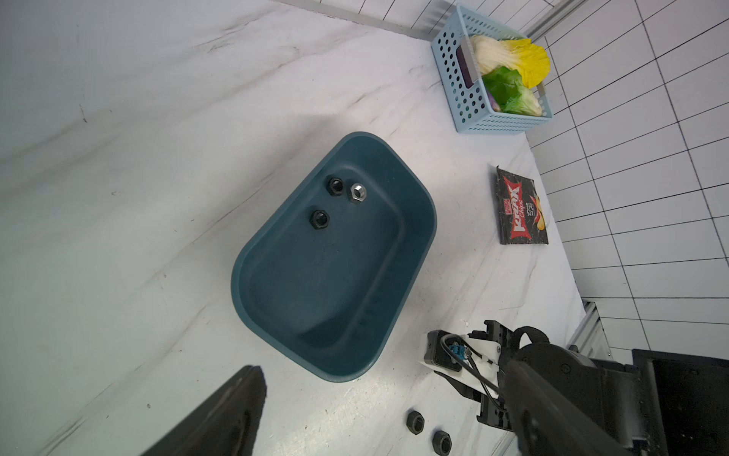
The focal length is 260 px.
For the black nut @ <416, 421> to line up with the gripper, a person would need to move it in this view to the left.
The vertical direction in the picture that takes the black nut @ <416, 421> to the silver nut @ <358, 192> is up.
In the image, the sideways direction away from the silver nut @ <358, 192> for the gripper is right.
